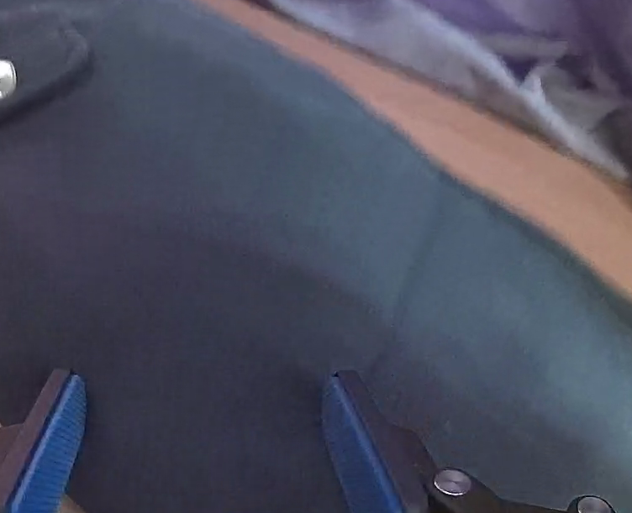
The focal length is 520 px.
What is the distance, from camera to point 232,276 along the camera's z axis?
15.7cm

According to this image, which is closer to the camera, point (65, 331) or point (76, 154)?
point (65, 331)

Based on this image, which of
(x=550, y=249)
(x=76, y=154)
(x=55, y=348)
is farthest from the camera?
(x=550, y=249)

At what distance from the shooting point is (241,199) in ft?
0.557

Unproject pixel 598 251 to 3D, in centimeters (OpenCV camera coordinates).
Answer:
(16.8, -0.2, 27.4)

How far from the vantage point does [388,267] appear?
0.593 ft

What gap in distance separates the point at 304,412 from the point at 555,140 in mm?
282

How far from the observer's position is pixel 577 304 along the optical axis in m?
0.200

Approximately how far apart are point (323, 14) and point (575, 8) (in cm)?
18.8

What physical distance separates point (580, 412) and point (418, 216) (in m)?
0.099

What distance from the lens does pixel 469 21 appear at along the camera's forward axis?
1.127ft

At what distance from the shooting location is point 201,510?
0.127 m

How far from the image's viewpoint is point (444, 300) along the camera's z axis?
0.605ft

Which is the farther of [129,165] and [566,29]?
[566,29]

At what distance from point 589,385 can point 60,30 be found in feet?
0.847

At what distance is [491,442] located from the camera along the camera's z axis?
0.161 meters

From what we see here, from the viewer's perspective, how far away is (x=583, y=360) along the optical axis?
186 mm

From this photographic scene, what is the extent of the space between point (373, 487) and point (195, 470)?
63mm

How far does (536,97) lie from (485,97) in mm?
37

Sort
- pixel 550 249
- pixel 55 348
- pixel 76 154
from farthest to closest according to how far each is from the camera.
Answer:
pixel 550 249, pixel 76 154, pixel 55 348

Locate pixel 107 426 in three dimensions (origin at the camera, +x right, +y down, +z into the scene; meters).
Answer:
(-0.056, 0.048, 0.131)

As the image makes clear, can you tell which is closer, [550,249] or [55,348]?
[55,348]

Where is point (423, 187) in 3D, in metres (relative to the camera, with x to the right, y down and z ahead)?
(0.045, -0.027, 0.209)
